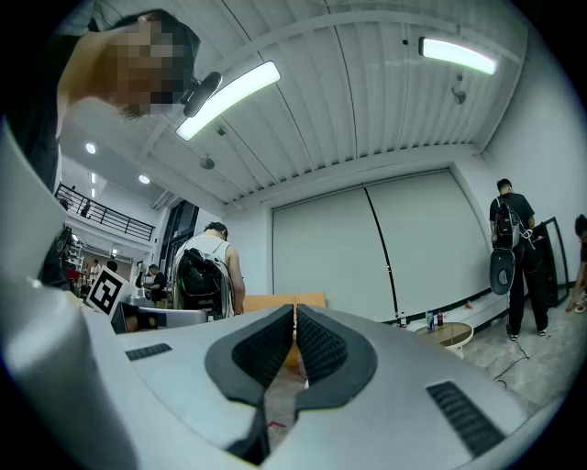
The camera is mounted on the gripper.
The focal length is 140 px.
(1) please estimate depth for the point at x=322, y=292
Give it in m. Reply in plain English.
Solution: Roughly 1.72 m.
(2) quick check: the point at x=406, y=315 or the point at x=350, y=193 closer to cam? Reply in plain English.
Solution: That's the point at x=406, y=315.
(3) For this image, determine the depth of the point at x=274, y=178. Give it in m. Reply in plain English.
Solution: That's 2.42 m.
